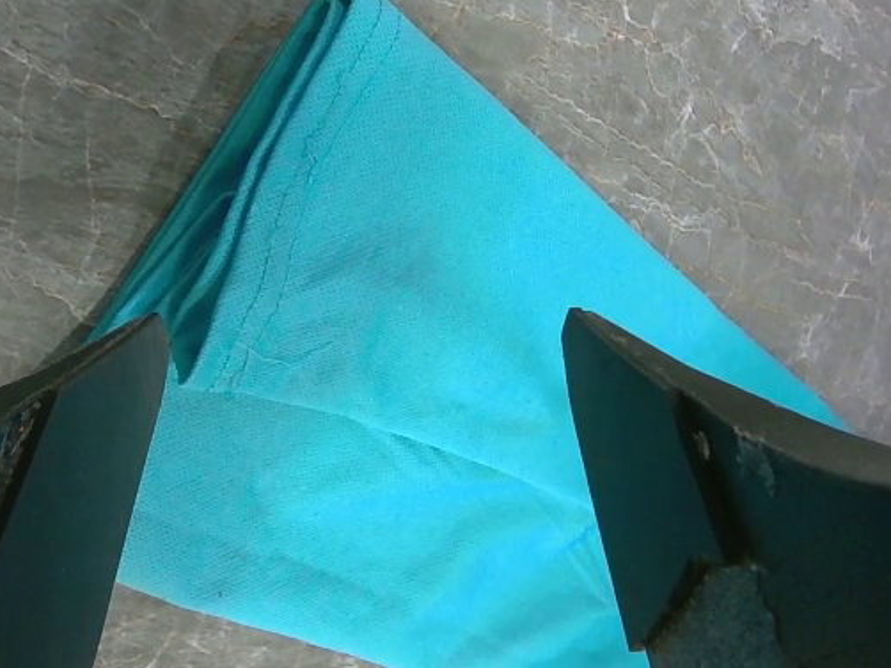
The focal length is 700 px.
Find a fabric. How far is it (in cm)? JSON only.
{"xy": [366, 272], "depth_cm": 21.6}
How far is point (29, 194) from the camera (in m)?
0.180
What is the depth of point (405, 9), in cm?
22.1
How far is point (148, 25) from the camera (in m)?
0.185
